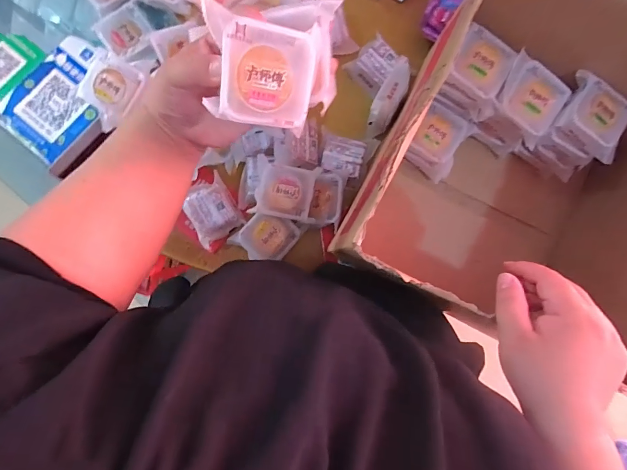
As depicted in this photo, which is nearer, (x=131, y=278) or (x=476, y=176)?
(x=131, y=278)

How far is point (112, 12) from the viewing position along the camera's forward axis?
0.50 meters

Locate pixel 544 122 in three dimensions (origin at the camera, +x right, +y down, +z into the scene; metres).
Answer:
(0.275, -0.134, 0.416)

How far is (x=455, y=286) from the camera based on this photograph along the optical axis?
1.692ft

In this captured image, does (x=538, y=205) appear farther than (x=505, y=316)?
Yes

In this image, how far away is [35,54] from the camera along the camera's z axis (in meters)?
0.51

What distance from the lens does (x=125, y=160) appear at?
31.0cm

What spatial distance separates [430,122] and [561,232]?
0.833 ft

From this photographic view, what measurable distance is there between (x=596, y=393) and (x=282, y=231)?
358mm

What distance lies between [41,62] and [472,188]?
26.84 inches

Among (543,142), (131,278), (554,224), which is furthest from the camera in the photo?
(554,224)

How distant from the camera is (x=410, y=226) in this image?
1.703 ft

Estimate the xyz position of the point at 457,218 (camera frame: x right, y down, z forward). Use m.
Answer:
(0.209, -0.024, 0.508)

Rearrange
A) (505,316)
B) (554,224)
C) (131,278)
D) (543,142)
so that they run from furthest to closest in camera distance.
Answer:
(554,224)
(543,142)
(131,278)
(505,316)

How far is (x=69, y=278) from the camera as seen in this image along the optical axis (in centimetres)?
26.8

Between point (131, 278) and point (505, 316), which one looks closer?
point (505, 316)

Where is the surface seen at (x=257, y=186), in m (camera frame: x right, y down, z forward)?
(-0.075, -0.065, 0.466)

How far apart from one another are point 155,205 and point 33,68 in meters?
0.39

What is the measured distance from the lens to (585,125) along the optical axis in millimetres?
421

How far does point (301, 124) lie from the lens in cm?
28.1

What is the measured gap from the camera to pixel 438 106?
0.47 m

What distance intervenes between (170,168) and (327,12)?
0.642 ft

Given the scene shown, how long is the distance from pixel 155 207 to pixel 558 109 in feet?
1.53
